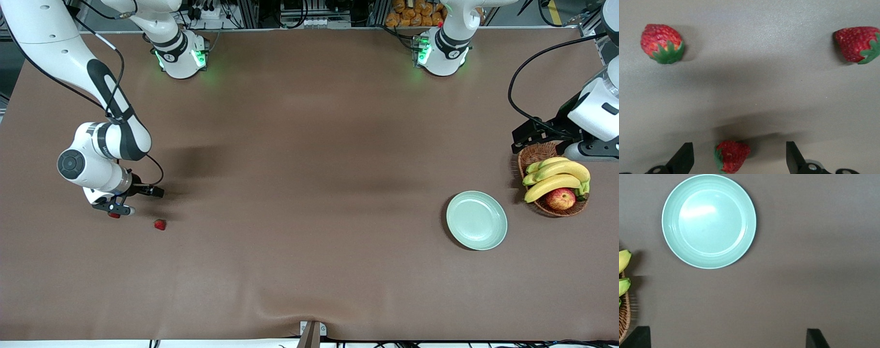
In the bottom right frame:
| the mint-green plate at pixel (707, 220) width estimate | 199 mm. |
